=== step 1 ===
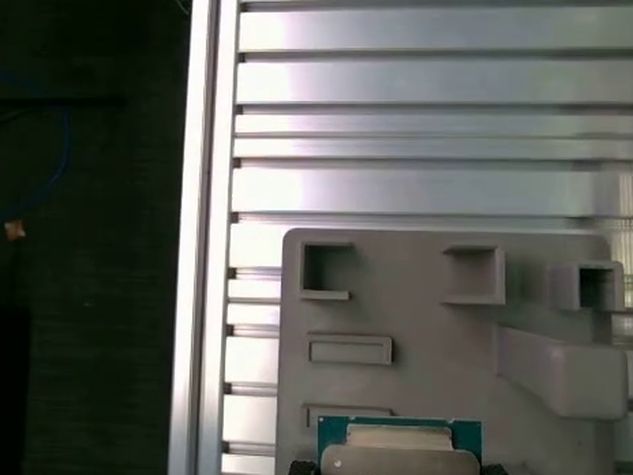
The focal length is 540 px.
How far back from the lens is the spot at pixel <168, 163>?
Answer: 129 cm
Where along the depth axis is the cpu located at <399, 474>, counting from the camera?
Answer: 15 cm
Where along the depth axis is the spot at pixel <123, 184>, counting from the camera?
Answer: 129 cm
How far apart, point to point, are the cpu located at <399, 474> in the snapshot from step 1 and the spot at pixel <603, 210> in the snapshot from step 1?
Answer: 29 cm
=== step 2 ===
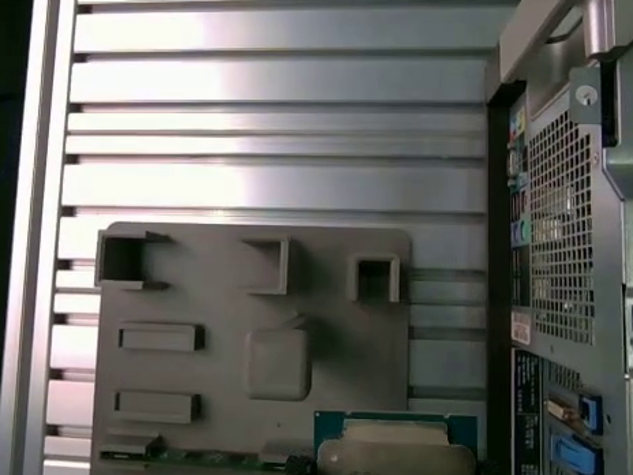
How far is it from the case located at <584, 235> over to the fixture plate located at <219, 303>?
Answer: 23 cm
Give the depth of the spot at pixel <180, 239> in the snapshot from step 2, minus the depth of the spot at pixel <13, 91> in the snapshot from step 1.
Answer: -95 cm
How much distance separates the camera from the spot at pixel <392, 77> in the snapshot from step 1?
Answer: 38 cm
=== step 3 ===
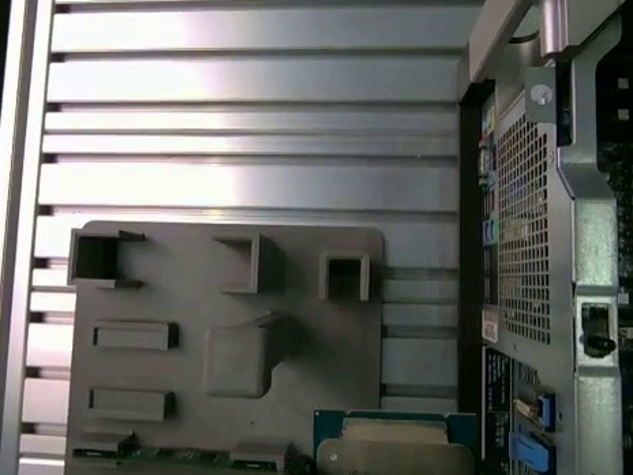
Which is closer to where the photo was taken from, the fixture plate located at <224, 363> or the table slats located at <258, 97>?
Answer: The fixture plate
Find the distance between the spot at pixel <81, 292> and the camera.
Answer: 37 cm
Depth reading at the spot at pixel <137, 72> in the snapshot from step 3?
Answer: 38 cm
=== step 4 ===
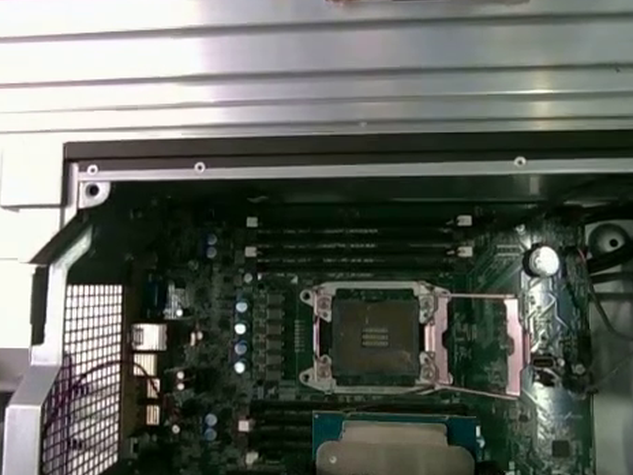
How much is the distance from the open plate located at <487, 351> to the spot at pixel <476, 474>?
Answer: 23 cm
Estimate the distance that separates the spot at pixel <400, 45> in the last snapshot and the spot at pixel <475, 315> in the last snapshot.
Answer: 20 cm
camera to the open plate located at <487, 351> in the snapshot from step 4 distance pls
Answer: 37 cm
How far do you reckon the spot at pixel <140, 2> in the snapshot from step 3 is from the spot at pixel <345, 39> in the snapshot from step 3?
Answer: 15 cm
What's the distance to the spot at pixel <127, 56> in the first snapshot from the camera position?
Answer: 132 cm
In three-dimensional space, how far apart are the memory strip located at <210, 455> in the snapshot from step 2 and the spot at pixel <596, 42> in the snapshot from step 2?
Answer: 32 cm
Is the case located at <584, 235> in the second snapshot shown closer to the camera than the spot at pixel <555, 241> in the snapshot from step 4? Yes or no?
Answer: Yes
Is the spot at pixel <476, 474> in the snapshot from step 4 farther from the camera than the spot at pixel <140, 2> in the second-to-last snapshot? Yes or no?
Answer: No
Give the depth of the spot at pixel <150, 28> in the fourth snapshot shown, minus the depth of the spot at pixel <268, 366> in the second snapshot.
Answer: 16 cm
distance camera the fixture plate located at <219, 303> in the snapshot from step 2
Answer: 37 cm
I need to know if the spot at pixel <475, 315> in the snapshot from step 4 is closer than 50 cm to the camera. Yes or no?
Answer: Yes
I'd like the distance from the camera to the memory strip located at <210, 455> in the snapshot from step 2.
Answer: 36 cm
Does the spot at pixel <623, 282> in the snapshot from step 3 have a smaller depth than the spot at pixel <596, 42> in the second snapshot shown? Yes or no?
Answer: No
